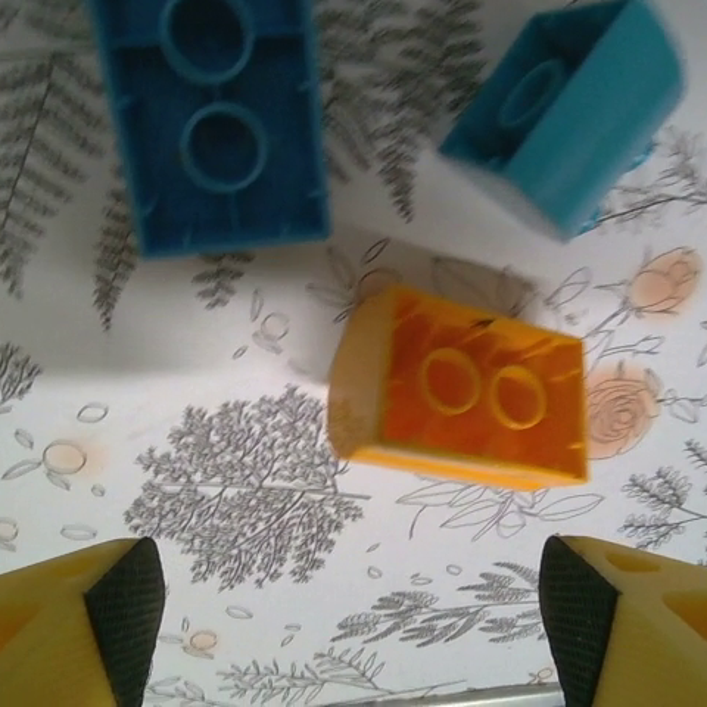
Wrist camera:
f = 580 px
Q1. If I want to set a napkin beside the long blue lego located at <211, 80> on the side facing the orange lego located at <447, 389>, which side of the long blue lego located at <211, 80> is that in the image, right or left?
A. left
B. right
A1. B. right

Q2. Which side of the orange lego located at <447, 389>, left or right, should a spoon go if it must sit between the orange lego located at <447, 389> and the long blue lego located at <211, 80> in the picture?
A. left
B. right
A2. A. left

